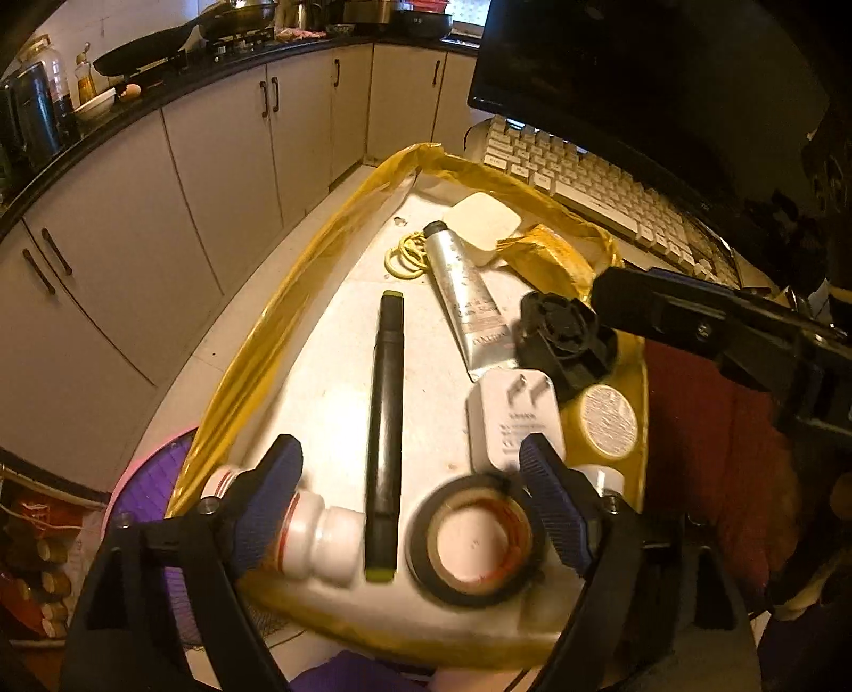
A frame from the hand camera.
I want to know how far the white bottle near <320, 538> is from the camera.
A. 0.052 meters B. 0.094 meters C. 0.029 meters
B.
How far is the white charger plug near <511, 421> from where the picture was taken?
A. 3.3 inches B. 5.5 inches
B.
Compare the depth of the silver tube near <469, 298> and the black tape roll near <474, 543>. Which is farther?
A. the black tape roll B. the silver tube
B.
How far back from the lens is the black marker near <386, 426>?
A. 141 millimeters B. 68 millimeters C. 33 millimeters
A.
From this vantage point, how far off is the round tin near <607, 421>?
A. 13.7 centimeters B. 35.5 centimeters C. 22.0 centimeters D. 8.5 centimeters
A.
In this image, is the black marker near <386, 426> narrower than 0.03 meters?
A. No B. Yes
B.
